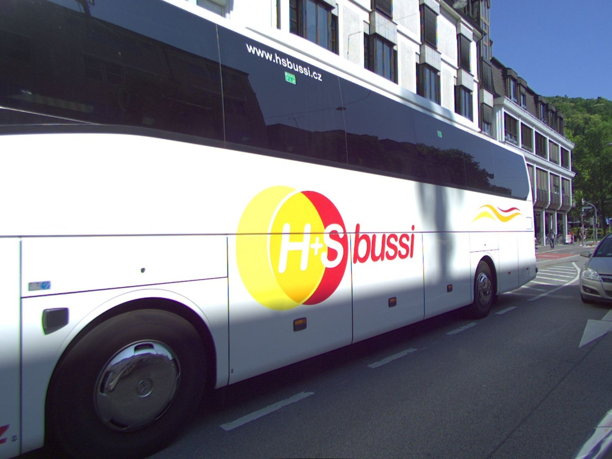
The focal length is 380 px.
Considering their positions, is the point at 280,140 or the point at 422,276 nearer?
the point at 280,140

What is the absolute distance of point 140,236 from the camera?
8.73ft

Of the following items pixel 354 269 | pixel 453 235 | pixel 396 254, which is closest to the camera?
pixel 354 269

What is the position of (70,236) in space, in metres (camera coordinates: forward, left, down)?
(2.39, 1.45, 0.04)

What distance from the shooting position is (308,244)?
378 centimetres

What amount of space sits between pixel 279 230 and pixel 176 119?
129 cm

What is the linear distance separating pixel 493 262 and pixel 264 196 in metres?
5.73

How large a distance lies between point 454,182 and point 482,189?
1169 mm

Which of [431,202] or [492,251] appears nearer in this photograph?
[431,202]

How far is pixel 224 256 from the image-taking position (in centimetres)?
312

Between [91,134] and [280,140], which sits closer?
[91,134]

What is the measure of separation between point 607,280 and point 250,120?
764 centimetres

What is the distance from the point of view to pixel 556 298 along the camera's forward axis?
8430 millimetres

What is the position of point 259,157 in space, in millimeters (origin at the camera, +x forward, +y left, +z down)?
(3430, 417, -626)

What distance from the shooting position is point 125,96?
272 centimetres

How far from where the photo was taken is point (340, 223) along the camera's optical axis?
13.6ft

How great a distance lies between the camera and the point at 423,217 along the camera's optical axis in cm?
536

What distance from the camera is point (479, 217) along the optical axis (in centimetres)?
668

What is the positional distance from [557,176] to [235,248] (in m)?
45.7

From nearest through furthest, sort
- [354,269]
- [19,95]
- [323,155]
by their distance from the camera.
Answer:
[19,95]
[323,155]
[354,269]

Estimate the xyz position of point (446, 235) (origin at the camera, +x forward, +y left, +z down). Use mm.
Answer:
(5775, -2155, 87)

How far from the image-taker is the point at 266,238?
3428 mm

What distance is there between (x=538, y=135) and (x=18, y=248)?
41146mm
